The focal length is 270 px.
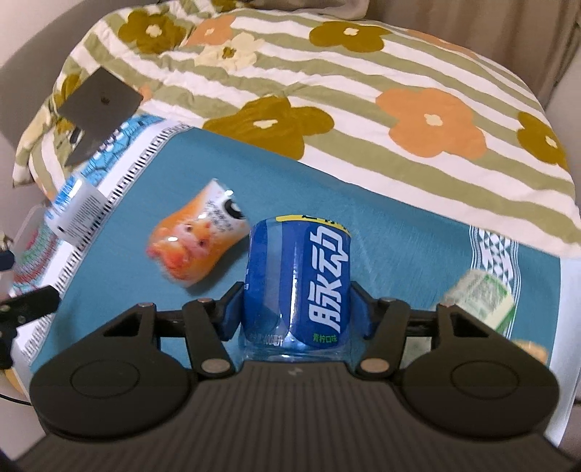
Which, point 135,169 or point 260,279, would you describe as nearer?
point 260,279

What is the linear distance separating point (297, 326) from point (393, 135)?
524mm

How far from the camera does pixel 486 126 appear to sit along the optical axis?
1.679 feet

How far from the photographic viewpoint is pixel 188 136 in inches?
13.04

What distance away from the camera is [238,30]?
0.842 meters

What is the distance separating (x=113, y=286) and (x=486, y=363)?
1.009 ft

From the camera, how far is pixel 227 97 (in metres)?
0.666

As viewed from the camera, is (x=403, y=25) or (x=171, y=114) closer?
(x=171, y=114)

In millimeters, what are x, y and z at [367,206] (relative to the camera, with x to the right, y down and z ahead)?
(72, -20, 258)

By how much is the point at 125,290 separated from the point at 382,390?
0.887ft

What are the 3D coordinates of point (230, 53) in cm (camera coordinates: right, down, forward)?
(-22.3, -60.9, 79.2)

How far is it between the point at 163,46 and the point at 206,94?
1.746ft

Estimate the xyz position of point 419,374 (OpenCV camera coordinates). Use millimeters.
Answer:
(29, 34, 50)

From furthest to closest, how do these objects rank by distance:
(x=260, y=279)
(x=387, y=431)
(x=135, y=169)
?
(x=135, y=169)
(x=260, y=279)
(x=387, y=431)

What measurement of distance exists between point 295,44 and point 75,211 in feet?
2.669

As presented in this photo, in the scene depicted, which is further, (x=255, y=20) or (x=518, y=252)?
(x=255, y=20)

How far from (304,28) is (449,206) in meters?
0.789

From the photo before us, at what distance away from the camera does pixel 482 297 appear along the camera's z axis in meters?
0.153

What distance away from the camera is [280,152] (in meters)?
0.543

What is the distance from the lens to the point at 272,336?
4.39 inches

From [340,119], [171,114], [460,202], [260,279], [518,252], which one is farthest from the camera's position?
[171,114]

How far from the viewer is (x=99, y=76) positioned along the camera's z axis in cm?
60.0

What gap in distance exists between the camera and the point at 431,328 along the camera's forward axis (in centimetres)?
8.0
